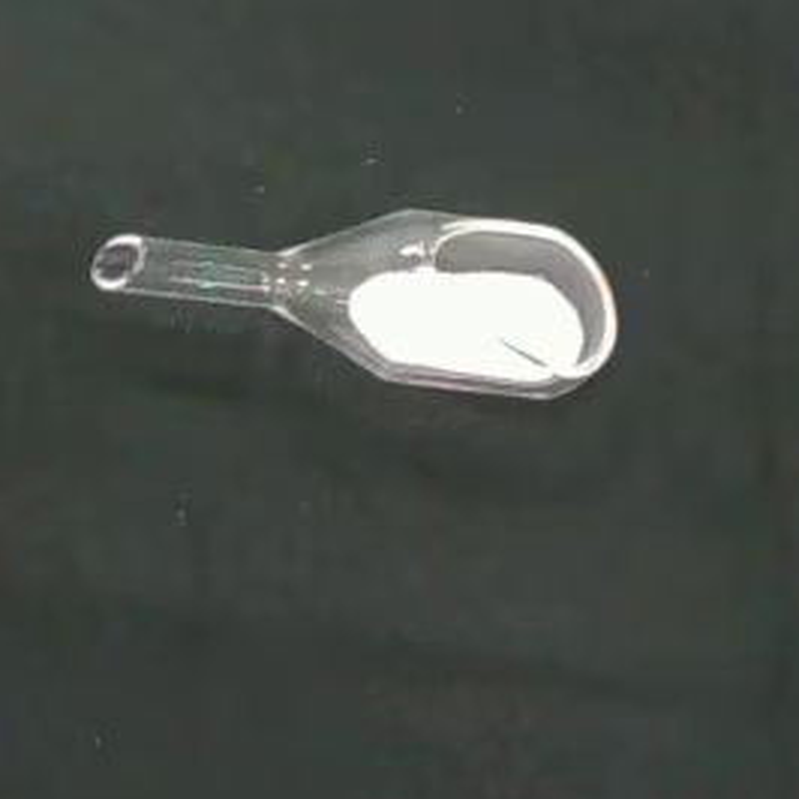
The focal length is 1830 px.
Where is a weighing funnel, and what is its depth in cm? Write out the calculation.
Position in the image: (391, 304)
Opposite edges: (91, 262), (616, 321)
Size in pixels = √((616 - 91)² + (321 - 262)²) = 528 px
True size ≈ 11.0 cm
Depth = focal length · true size / size in pixels = 1830 · 11.0 / 528 = 38.1 cm
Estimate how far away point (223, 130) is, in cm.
39.6
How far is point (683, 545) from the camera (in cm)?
37.2
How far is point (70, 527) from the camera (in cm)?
34.4
